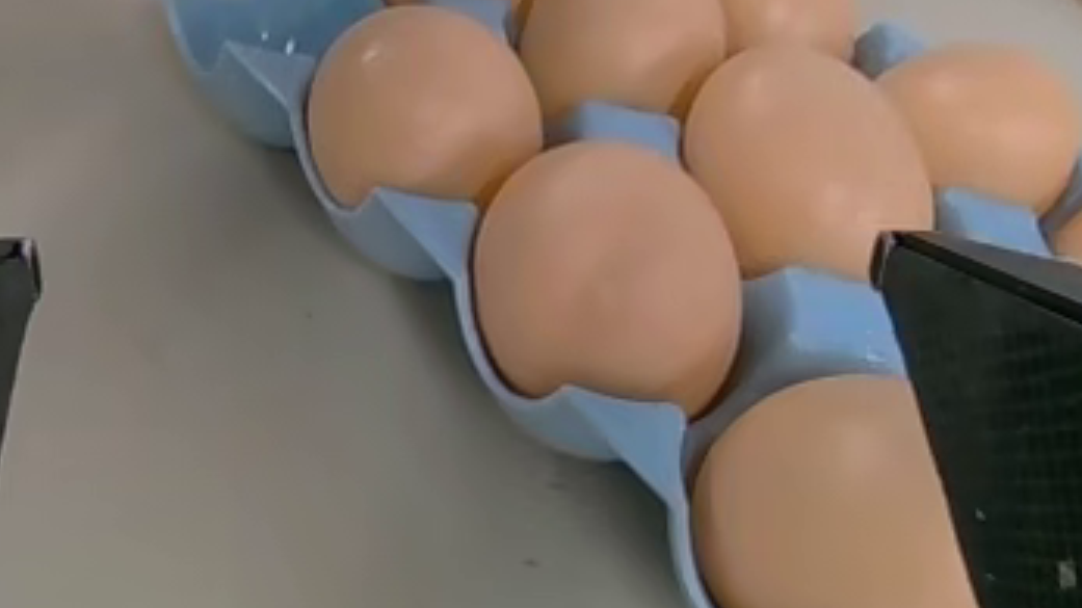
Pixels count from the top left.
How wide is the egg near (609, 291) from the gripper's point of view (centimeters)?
4.1 centimeters
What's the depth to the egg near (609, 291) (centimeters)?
18.5 centimeters
